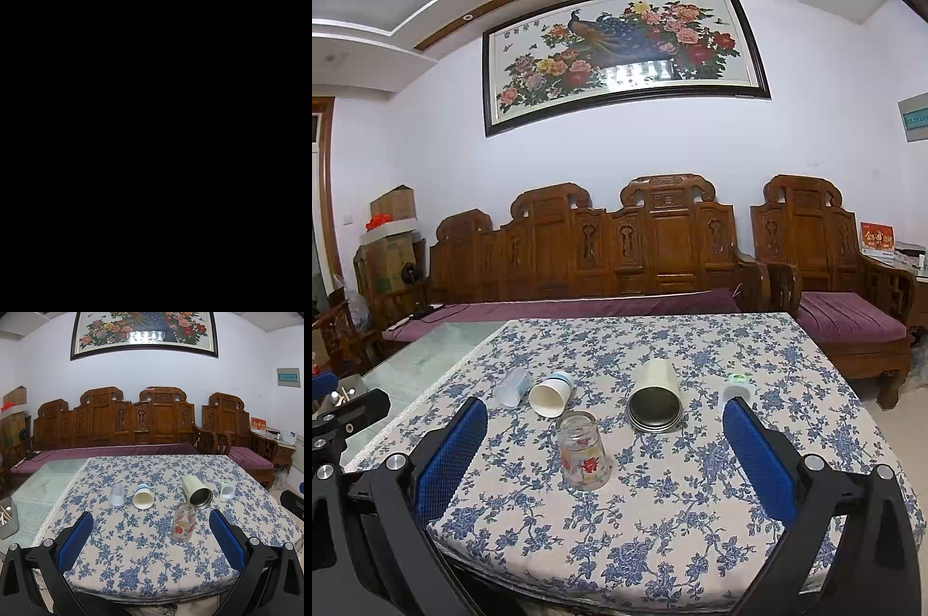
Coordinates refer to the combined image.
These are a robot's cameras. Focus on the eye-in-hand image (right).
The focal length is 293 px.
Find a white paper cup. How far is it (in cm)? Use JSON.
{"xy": [551, 395], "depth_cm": 51.7}
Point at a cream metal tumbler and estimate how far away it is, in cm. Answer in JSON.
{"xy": [655, 395], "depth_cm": 47.4}
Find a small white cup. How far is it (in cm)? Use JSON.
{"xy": [737, 388], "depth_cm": 45.2}
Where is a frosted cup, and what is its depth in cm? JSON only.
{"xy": [512, 388], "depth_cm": 55.1}
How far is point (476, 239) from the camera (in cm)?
182.4
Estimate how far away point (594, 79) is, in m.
1.317
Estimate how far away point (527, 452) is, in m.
0.439
